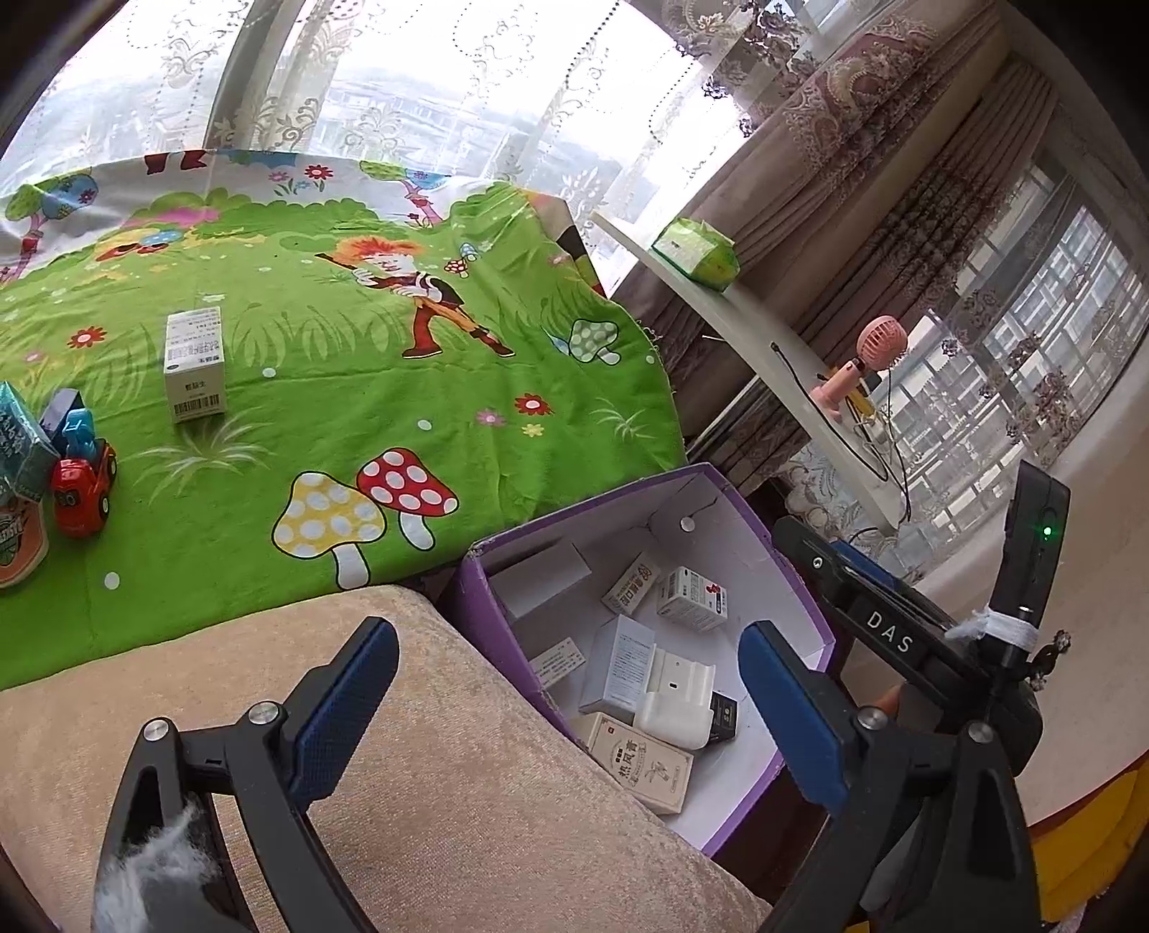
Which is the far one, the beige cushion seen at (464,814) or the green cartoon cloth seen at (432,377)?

From the camera's viewpoint, the farther of the beige cushion seen at (464,814) and the green cartoon cloth seen at (432,377) is the green cartoon cloth.

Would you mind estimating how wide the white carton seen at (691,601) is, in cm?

The white carton seen at (691,601) is roughly 5.4 centimetres across.

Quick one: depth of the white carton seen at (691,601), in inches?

From the lens, the white carton seen at (691,601) is about 16.5 inches away.

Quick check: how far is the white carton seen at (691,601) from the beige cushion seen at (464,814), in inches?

The distance of the white carton seen at (691,601) from the beige cushion seen at (464,814) is about 13.7 inches.

